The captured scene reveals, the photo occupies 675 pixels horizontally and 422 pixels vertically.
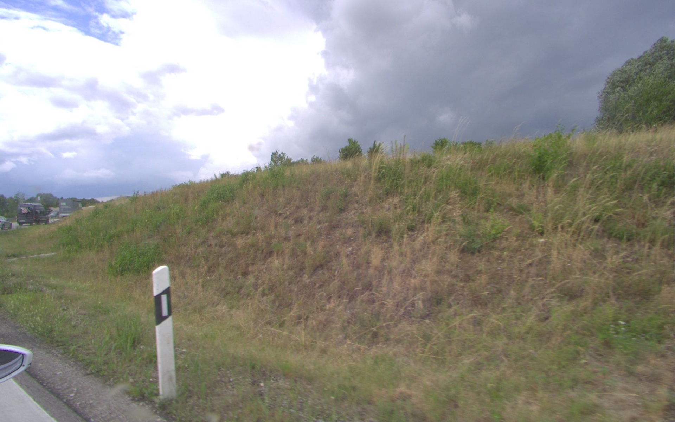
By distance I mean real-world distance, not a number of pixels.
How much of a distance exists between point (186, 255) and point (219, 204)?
249 cm

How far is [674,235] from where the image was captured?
15.8 feet

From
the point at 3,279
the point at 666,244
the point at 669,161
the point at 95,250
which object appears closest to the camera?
the point at 666,244

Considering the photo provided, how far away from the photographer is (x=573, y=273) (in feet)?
16.1

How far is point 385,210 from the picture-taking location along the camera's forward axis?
777 cm

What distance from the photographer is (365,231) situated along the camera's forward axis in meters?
7.48

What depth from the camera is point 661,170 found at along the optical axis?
582cm

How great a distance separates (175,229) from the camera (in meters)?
12.2

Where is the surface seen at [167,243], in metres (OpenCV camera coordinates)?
(-5.43, 0.80, 11.02)

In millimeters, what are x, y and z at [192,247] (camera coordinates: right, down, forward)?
(-4242, 850, 10036)

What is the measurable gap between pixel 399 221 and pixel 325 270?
1856mm

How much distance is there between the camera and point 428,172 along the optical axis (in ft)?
27.9

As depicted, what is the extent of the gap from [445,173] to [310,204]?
3655mm

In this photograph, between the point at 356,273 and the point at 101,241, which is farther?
the point at 101,241

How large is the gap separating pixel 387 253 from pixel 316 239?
1991 millimetres

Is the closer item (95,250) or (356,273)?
(356,273)

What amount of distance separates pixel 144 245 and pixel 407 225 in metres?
9.47

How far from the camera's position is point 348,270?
635cm

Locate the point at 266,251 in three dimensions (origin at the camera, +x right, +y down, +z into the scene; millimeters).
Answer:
(-1732, 795, 8329)

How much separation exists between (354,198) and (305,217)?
137cm

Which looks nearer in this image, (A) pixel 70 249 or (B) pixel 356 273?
(B) pixel 356 273

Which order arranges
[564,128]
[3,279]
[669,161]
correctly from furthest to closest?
[3,279] → [564,128] → [669,161]

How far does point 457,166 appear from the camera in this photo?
785 centimetres
